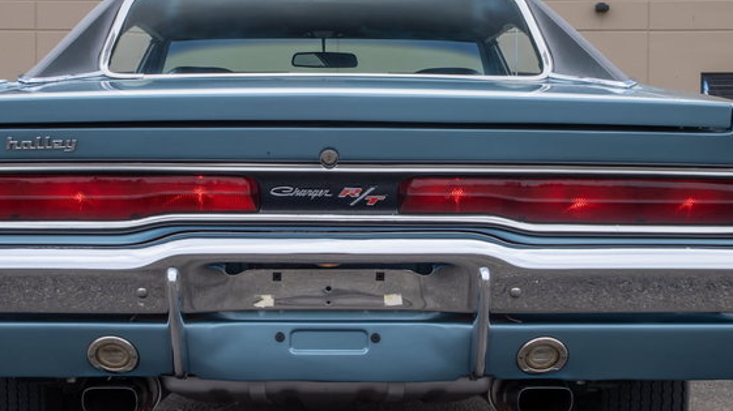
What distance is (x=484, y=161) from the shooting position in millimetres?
2364

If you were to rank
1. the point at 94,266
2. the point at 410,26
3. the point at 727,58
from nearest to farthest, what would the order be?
the point at 94,266
the point at 410,26
the point at 727,58

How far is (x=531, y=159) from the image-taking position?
237 cm

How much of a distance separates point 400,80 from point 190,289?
0.78 meters

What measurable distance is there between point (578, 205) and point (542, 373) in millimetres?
386

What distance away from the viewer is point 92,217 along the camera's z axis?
2.39 metres

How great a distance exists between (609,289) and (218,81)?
1077mm

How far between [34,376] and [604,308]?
1283 millimetres

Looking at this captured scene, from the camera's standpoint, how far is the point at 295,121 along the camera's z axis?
2.35 metres

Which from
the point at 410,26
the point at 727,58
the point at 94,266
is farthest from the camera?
the point at 727,58

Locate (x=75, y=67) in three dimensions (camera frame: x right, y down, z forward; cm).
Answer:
(-87, -41, 317)

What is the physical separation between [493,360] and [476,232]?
29 cm

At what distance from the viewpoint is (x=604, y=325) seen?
2.38 meters

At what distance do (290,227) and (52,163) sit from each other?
55 cm

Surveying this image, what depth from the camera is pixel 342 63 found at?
3770 mm

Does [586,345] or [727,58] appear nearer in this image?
[586,345]

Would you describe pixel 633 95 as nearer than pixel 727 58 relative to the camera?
Yes

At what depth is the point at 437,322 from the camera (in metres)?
2.35

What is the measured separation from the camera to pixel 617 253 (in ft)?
7.77

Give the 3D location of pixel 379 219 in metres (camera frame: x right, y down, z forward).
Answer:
(0.03, 0.03, 2.36)

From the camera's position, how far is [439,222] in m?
2.37

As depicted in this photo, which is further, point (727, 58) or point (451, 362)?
point (727, 58)

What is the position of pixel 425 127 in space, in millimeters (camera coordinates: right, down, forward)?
(129, -173, 2369)
